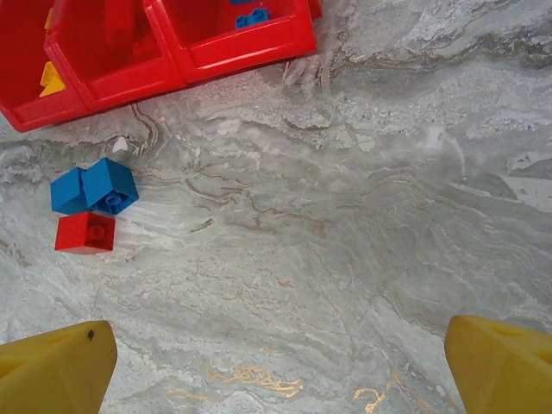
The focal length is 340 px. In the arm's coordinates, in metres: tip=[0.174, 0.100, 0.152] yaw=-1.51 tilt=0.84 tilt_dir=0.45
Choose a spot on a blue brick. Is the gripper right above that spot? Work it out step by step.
Blue brick: pixel (108, 181)
Where the gripper would land: (367, 324)
Error right in the picture ≈ -0.210 m
Error up in the picture ≈ 0.124 m
Picture right, in the arm's axes = (cos(yaw), sin(yaw)) = (cos(-1.51), sin(-1.51)) = (0.061, -0.998)
Picture up, in the arm's axes = (-sin(yaw), cos(yaw)) = (0.998, 0.061)
Move = error right · picture right + error up · picture up = -0.210 · (0.061, -0.998) + 0.124 · (0.998, 0.061) = (0.111, 0.217) m
New position = tip + move = (0.174, 0.100) + (0.111, 0.217) = (0.285, 0.317) m
Distance to move = √(0.111² + 0.217²) = 0.244 m
Lined up (within 0.02 m)? 0.244 ≥ 0.02, so no
